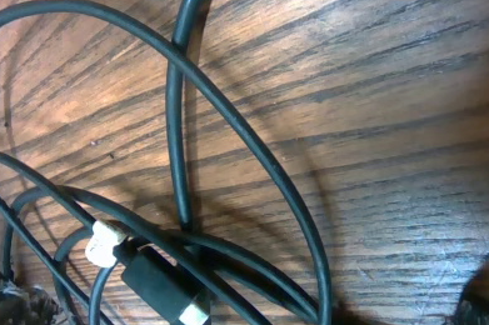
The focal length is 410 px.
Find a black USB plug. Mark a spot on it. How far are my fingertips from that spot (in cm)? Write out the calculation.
Where the fingertips would meet: pixel (259, 313), depth ≈ 9.5 cm
Black USB plug: pixel (161, 284), depth ≈ 11.5 cm
Ahead = object depth - fingertip depth = 11.5 - 9.5 = 2.0 cm
Right of the fingertips ≈ -2.8 cm
Down from the fingertips ≈ -0.1 cm
Distance = sqrt(ahead^2 + right^2 + down^2) = sqrt(2.0^2 + (-2.8)^2 + (-0.1)^2) = 3.4 cm
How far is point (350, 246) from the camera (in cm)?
10.3
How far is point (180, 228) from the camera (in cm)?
12.2
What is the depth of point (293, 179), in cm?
10.2
